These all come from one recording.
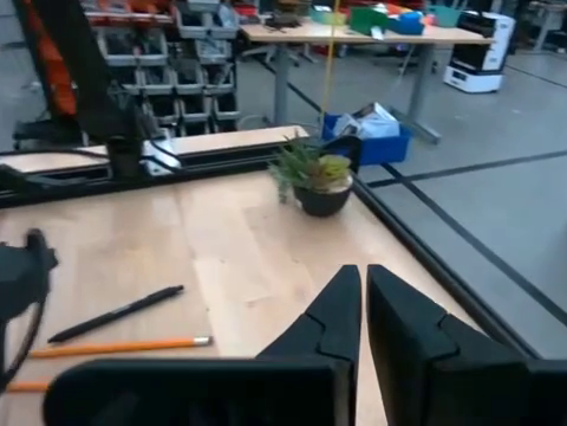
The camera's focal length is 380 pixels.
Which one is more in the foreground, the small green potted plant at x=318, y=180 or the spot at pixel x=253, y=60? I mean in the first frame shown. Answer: the small green potted plant at x=318, y=180
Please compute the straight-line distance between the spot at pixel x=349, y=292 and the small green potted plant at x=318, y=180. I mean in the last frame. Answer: 0.50 m
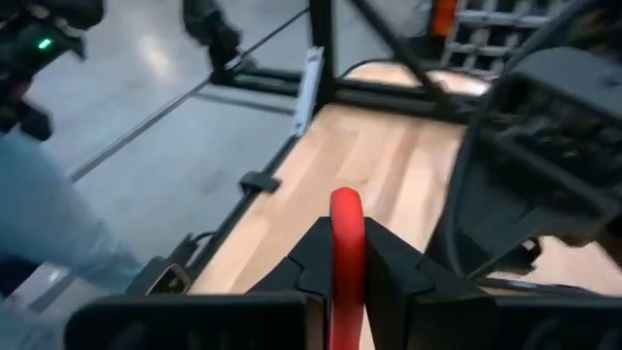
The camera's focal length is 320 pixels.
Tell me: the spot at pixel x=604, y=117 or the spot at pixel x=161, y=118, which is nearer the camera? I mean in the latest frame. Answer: the spot at pixel x=604, y=117
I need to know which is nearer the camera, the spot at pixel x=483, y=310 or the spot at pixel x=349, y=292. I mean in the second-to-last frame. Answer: the spot at pixel x=349, y=292
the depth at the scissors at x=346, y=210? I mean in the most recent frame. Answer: 0.09 m
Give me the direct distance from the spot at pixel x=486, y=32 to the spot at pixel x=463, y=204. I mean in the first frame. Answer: 1.75 m
